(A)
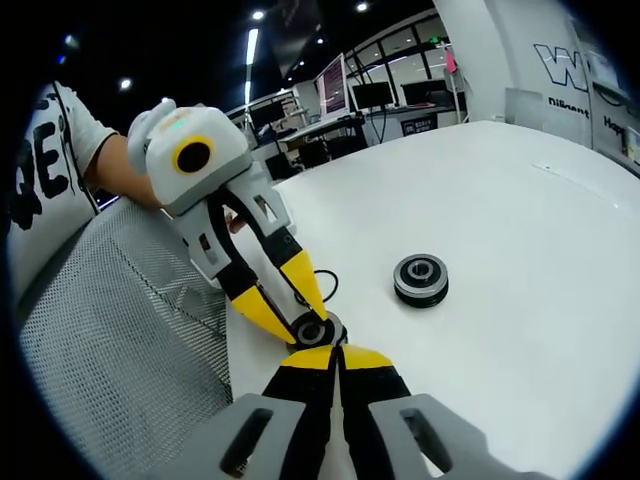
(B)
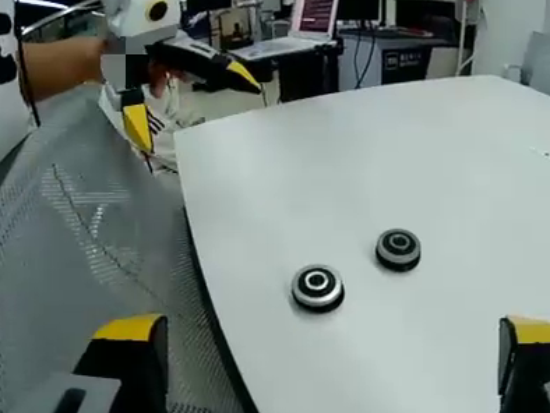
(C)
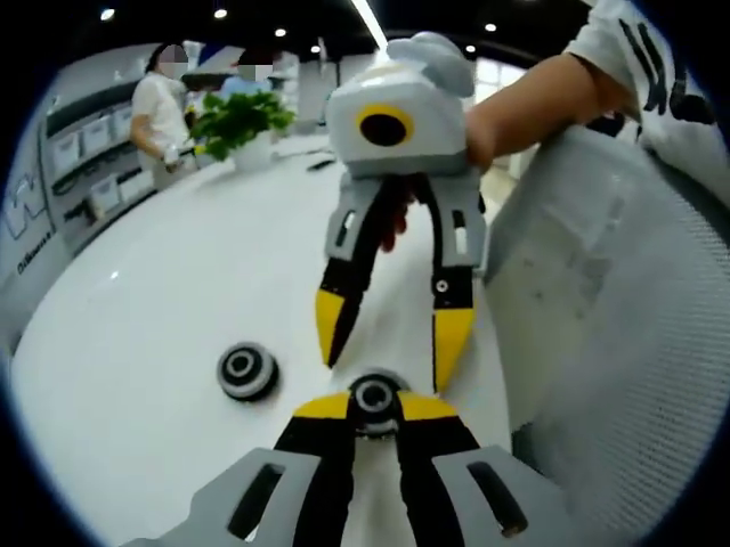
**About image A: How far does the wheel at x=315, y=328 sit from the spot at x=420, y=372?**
Estimated: 75 mm.

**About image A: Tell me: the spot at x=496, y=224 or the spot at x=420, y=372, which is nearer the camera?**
The spot at x=420, y=372 is closest.

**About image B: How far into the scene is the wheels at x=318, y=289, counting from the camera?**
Estimated at 229 mm.

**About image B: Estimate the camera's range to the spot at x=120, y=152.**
The camera is 316 mm from the spot at x=120, y=152.

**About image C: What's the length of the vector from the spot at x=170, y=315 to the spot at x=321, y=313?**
roughly 183 mm

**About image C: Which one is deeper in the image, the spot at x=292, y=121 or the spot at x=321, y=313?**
The spot at x=292, y=121 is farther.

